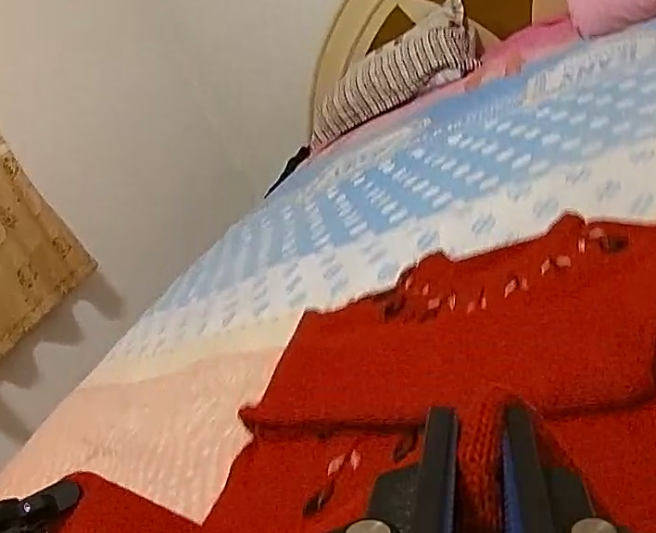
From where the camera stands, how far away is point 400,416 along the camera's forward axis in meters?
0.374

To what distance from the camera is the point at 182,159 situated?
7.731 feet

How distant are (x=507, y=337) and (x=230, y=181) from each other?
2250 millimetres

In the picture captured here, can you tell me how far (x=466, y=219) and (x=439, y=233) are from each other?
3.5 cm

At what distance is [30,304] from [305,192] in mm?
1084

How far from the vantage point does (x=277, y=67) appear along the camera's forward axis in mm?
2238

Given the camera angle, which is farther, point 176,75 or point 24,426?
point 176,75

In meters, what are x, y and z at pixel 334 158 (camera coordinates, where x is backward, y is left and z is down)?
(-1.539, -0.014, -0.292)

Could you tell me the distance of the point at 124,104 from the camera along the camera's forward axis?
2196 mm

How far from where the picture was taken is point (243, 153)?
2.550 metres

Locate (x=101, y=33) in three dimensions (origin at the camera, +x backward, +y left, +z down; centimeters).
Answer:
(-216.9, 102.2, -96.8)

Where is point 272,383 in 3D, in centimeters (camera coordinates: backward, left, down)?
(-52.0, 5.3, 10.7)

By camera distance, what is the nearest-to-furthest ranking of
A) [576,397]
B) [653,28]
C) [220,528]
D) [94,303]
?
1. [576,397]
2. [220,528]
3. [653,28]
4. [94,303]

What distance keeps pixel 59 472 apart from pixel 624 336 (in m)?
0.775

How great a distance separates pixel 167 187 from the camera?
7.458ft

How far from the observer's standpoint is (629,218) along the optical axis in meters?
0.441

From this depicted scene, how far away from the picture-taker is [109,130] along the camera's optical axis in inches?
83.64

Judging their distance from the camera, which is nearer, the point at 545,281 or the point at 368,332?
the point at 545,281

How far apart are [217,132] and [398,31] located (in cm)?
100.3

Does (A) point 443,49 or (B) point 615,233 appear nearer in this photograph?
(B) point 615,233

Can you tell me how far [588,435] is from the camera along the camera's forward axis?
0.268 metres

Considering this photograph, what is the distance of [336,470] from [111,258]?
1865 mm

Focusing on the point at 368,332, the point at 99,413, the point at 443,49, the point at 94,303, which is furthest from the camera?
the point at 94,303
